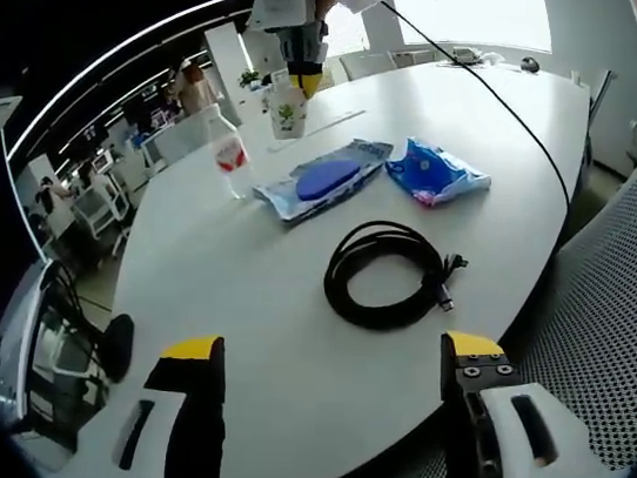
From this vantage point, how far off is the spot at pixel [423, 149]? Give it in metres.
0.315 metres

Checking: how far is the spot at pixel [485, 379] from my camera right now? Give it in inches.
2.5 inches

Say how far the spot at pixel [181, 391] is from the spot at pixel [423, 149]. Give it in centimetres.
36.5 centimetres

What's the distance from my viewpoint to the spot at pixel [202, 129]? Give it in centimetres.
103.0 centimetres

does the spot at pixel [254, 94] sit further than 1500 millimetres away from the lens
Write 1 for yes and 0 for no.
1

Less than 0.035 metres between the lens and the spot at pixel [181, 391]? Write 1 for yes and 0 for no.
0

